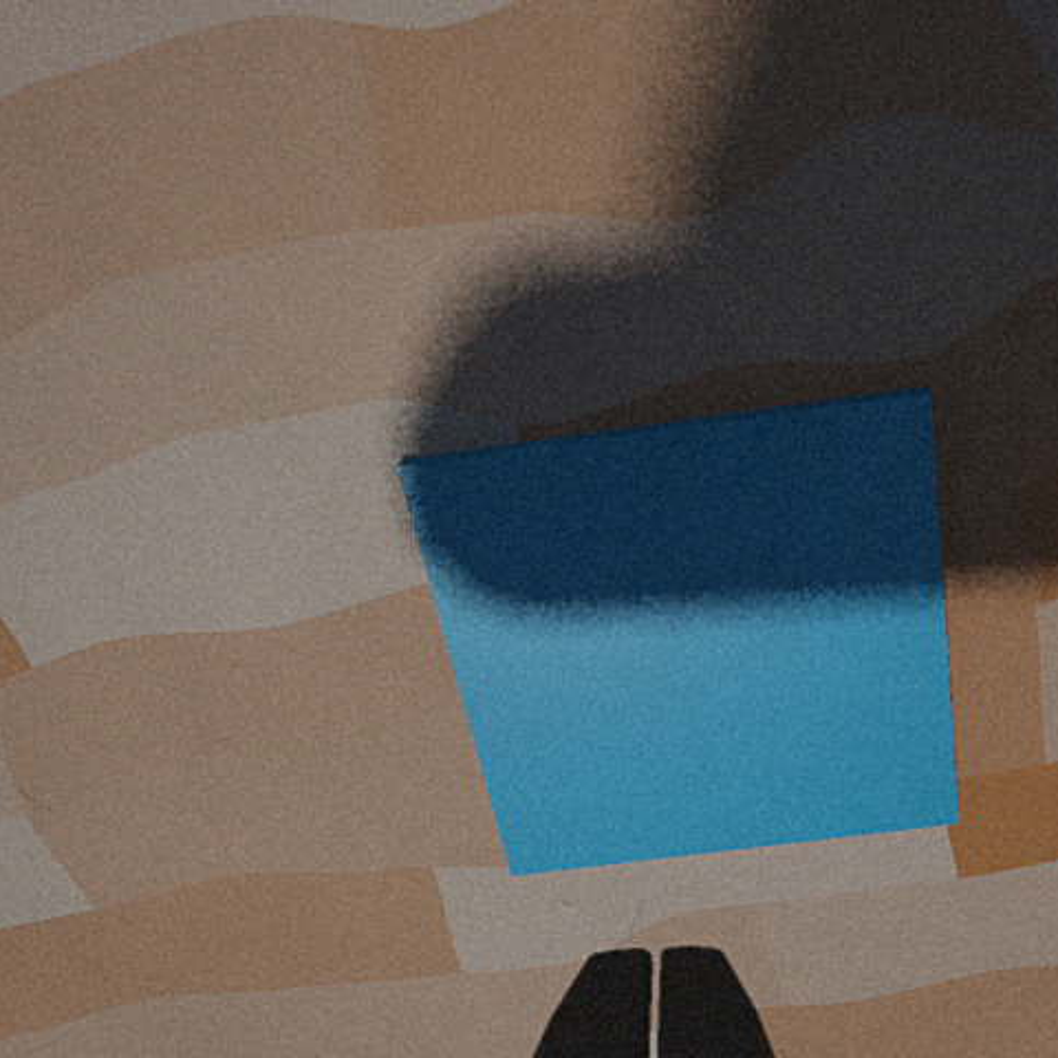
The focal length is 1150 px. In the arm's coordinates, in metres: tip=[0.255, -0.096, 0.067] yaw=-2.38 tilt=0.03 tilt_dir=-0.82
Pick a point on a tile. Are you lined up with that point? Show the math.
Tile: at (697, 629)
Spot straight below the gripper: (670, 641)
Offset right in the picture ≈ 0.004 m
Offset up in the picture ≈ 0.002 m
Picture right, in the arm's axes = (cos(yaw), sin(yaw)) = (cos(-2.38), sin(-2.38)) = (-0.724, -0.690)
Picture up, in the arm's axes = (-sin(yaw), cos(yaw)) = (0.690, -0.724)
Move = offset right · picture right + offset up · picture up = 0.004 · (-0.724, -0.690) + 0.002 · (0.690, -0.724) = (-0.002, -0.004) m
Target = tip + move = (0.255, -0.096) + (-0.002, -0.004) = (0.253, -0.100) m
Length of the move = √((-0.002)² + (-0.004)²) = 0.004 m
Lined up (within 0.02 m)? 0.004 < 0.02, so yes
